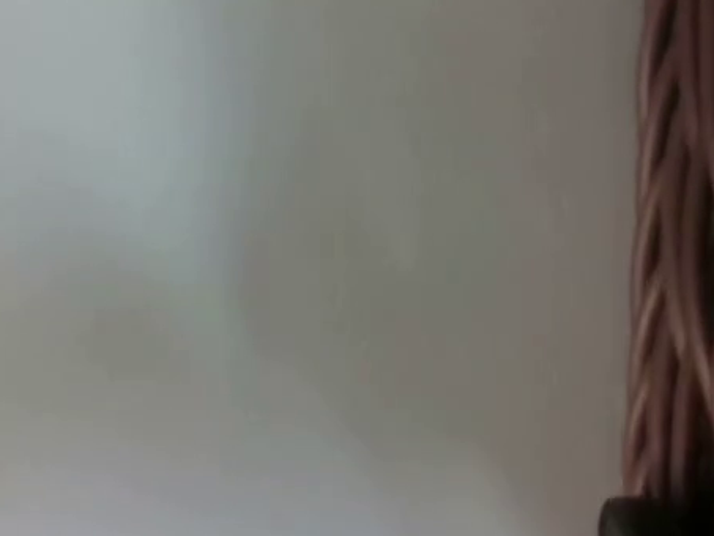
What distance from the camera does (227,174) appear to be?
0.364 feet

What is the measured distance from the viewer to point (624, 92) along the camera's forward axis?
12.6cm

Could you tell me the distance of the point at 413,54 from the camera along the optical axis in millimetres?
116

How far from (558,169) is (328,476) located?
49 mm

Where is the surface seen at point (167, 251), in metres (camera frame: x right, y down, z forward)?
(-0.022, -0.002, 0.110)

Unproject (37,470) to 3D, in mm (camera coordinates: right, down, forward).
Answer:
(-36, 23, 109)

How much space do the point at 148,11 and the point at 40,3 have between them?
0.011m

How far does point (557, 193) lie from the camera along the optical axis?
4.95 inches

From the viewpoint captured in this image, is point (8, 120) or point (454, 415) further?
point (454, 415)

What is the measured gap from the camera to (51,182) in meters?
0.105

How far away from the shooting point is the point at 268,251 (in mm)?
114

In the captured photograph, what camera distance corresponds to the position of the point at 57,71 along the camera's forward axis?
10.3 cm

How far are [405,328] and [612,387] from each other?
32mm

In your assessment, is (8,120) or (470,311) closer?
(8,120)

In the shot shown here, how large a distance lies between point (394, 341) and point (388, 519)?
0.024 metres

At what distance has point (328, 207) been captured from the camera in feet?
0.380

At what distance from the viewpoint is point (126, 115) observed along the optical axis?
10.6cm

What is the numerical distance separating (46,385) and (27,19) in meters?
0.040

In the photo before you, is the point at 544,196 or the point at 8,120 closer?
the point at 8,120

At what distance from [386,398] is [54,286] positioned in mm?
43

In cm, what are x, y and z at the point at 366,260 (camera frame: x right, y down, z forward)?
(0.1, -0.1, 11.8)
